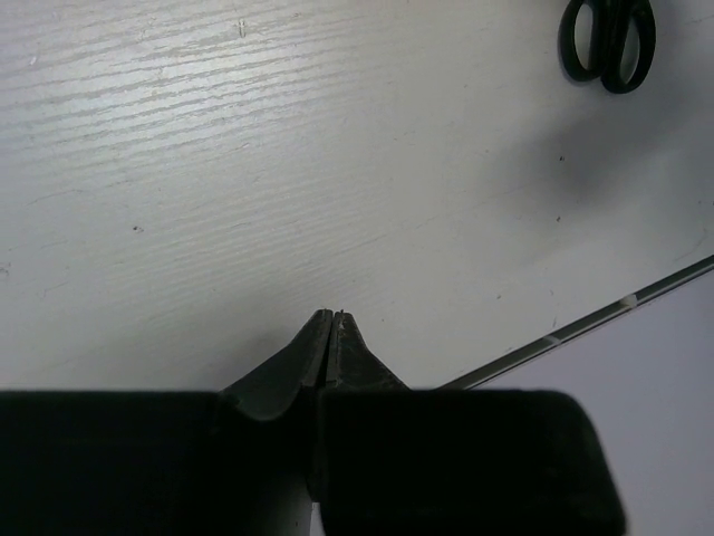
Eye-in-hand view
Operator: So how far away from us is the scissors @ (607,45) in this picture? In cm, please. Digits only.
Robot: 24.6
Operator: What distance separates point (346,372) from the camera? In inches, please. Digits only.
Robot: 3.6
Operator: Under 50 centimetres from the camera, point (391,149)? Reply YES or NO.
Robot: YES
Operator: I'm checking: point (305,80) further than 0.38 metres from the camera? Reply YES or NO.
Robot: NO
